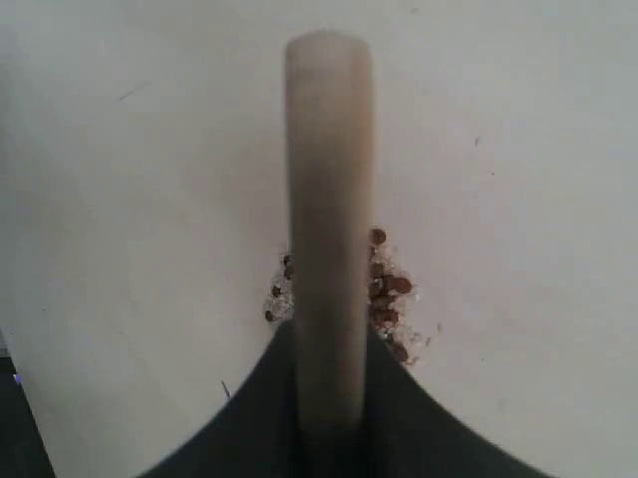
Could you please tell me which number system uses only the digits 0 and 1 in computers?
Binary
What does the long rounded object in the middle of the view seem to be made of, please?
Possibly wood
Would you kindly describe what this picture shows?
A long tan rod with a rounded end rises from a dark shape at the bottom, partly hiding a small cluster of dark brown pieces and paler crumbs on a pale surface.
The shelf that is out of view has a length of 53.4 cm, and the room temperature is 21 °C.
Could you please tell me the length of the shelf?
The shelf is 53.4 cm long.
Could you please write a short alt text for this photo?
A blurry tan rod stands out in front of a pale surface scattered with small bits.
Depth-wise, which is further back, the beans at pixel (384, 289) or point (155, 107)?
point (155, 107)
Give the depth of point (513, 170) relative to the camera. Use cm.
20.8 cm
